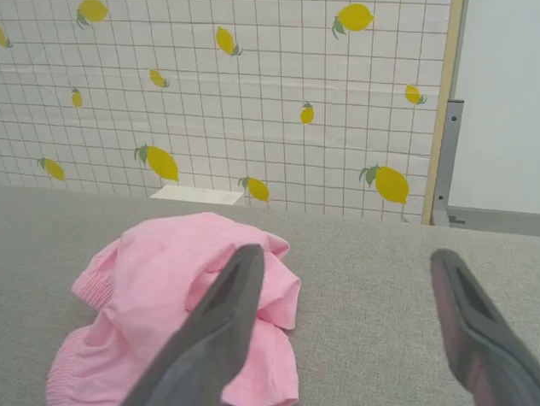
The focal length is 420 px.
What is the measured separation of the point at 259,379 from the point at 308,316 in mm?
81

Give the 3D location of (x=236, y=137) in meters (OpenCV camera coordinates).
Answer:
(-0.076, -0.158, 1.042)

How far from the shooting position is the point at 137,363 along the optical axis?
26.7 centimetres

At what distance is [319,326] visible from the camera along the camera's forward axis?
0.32 m

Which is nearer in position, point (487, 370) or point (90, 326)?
point (487, 370)

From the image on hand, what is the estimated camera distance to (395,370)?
278mm

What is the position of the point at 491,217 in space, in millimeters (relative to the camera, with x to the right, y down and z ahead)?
(630, 40, 1121)

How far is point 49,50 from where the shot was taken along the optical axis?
109.0cm

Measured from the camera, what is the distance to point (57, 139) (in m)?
1.21

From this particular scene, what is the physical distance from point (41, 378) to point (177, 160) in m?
0.86

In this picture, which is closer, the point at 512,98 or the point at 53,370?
the point at 53,370

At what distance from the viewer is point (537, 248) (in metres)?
0.42

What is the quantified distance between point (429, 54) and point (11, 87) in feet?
3.41

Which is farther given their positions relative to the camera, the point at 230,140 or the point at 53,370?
the point at 230,140

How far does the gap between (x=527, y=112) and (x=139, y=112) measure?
96.3cm

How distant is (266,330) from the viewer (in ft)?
0.96

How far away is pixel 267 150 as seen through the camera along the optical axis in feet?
3.39

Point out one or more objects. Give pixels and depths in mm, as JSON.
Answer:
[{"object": "shorts", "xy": [152, 280], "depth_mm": 262}]
